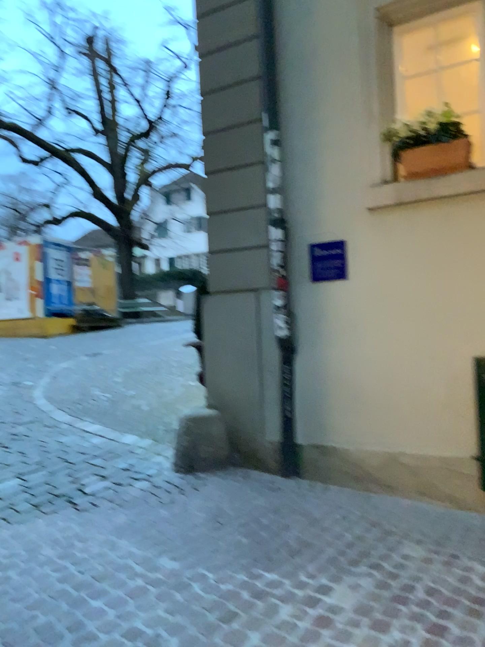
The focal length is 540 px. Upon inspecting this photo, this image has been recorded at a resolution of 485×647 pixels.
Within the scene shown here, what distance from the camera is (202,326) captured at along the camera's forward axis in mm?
4391

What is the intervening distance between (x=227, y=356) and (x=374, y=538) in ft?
5.85

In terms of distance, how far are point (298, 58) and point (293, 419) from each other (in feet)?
8.60

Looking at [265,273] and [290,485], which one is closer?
[290,485]

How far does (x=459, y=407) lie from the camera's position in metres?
3.42

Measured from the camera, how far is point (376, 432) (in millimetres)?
3689

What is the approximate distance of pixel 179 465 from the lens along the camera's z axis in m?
4.02

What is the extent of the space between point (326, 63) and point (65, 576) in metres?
3.54

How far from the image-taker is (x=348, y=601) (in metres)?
2.34

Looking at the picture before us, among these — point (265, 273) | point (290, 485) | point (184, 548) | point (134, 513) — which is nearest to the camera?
point (184, 548)

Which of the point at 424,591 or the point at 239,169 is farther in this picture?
the point at 239,169

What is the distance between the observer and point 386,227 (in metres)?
3.62

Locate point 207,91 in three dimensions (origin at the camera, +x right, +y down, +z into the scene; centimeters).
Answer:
(-27, -180, 431)

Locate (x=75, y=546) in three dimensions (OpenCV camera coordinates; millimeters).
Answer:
(-867, 1200, 2822)

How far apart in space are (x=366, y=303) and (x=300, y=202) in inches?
34.8

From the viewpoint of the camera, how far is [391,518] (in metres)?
3.20

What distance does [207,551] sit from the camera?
110 inches

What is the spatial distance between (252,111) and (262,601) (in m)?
3.29

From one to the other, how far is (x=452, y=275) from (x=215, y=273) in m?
1.79

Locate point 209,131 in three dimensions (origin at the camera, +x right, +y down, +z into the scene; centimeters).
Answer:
(-25, -148, 431)

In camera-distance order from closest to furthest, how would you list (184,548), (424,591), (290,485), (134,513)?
1. (424,591)
2. (184,548)
3. (134,513)
4. (290,485)

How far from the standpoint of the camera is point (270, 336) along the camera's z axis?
4.04 m

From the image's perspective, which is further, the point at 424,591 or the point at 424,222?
the point at 424,222
